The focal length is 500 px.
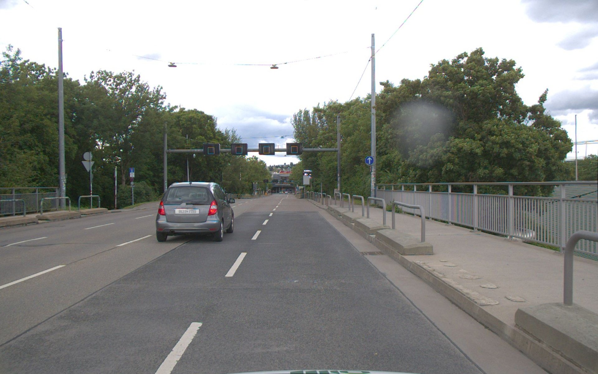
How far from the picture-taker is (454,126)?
89.7ft

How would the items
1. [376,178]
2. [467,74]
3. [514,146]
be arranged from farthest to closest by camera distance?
[376,178]
[467,74]
[514,146]

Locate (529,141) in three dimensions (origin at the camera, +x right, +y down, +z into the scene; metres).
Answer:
(9.76, -1.77, 21.73)

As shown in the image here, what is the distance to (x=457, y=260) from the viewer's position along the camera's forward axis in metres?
8.90

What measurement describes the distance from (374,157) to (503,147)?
19.9 metres

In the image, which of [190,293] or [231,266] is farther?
[231,266]

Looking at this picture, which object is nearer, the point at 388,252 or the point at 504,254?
the point at 504,254

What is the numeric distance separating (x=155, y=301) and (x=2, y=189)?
75.2 feet

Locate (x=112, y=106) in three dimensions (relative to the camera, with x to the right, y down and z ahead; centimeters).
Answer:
(-1994, -776, 5253)

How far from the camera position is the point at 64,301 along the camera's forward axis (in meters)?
6.59

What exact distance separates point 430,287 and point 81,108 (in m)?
53.3

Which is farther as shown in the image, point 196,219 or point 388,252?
point 196,219

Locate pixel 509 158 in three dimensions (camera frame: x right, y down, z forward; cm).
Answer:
(946, -112, 2316)

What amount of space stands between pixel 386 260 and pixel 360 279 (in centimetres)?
217

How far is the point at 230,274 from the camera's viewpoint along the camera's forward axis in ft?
28.0

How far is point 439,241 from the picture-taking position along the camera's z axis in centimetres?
1196

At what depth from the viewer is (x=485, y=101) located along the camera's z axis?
24.7m

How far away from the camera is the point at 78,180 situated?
63334 millimetres

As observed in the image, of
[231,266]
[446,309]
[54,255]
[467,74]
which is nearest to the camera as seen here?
[446,309]

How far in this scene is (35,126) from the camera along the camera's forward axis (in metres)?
36.9

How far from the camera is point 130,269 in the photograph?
354 inches

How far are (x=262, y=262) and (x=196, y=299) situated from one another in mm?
3305

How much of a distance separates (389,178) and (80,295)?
27595mm
